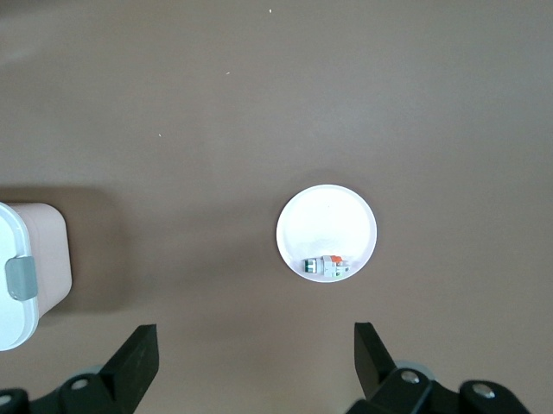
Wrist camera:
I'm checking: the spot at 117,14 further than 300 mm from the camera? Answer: Yep.
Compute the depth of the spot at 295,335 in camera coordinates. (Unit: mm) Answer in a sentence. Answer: The camera is separated from the spot at 295,335 by 670 mm.
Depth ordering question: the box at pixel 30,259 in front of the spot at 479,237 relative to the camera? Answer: Yep.
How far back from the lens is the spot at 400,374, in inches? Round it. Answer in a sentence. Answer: From the viewpoint of this photo, the spot at 400,374 is 4 in away.
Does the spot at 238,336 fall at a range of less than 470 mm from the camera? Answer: Nope.
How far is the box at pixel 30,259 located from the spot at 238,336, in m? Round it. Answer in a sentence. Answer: A straight line from the box at pixel 30,259 to the spot at 238,336 would be 0.39 m long.
